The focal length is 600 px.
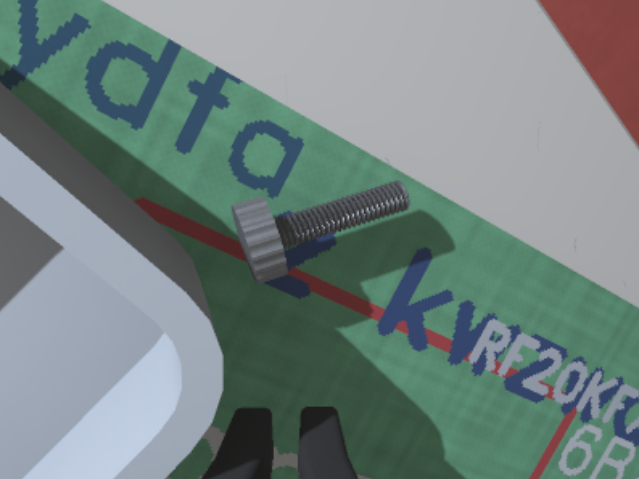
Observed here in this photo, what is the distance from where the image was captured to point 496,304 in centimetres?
17.2

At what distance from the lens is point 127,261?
0.097 metres

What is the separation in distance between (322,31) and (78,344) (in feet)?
0.307

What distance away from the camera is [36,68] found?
12.9 centimetres

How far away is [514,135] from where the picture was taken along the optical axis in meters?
0.163

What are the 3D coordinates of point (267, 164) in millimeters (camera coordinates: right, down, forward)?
(-12, -18, 146)

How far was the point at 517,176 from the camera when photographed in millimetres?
166

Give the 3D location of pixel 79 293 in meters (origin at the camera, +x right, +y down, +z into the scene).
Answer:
(-0.055, 0.012, 0.137)

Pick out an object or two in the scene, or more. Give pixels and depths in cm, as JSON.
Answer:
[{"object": "bolt", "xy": [308, 224], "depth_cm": 13.9}]

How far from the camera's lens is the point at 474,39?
154 millimetres

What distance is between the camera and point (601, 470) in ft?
0.647

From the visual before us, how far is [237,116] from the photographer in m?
0.142
